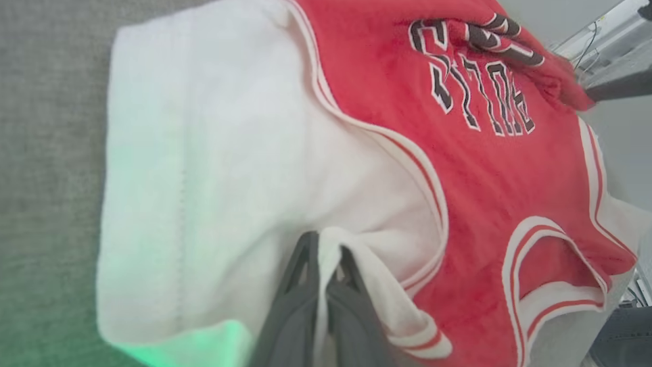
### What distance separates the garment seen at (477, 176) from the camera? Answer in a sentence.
From the lens, the garment seen at (477, 176) is about 175 mm away.

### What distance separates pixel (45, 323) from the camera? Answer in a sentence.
From the lens, pixel (45, 323) is about 76 mm away.

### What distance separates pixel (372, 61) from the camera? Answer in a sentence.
From the lens, pixel (372, 61) is about 157 mm away.

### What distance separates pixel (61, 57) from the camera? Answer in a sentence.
From the lens, pixel (61, 57) is about 96 mm away.

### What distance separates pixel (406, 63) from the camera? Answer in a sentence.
From the lens, pixel (406, 63) is about 170 mm away.

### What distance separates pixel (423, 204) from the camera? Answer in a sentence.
From the lens, pixel (423, 204) is about 140 mm away.

